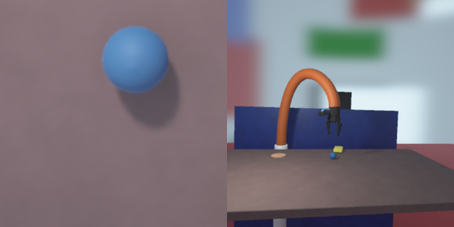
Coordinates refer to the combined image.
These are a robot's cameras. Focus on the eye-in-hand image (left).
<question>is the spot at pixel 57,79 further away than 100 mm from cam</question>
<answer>yes</answer>
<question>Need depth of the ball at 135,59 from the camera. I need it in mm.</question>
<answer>225 mm</answer>
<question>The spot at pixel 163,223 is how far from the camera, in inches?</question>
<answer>12.2 in</answer>
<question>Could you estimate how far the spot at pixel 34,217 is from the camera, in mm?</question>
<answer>321 mm</answer>
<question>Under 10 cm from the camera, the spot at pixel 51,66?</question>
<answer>no</answer>
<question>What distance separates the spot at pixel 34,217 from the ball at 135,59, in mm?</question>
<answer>161 mm</answer>
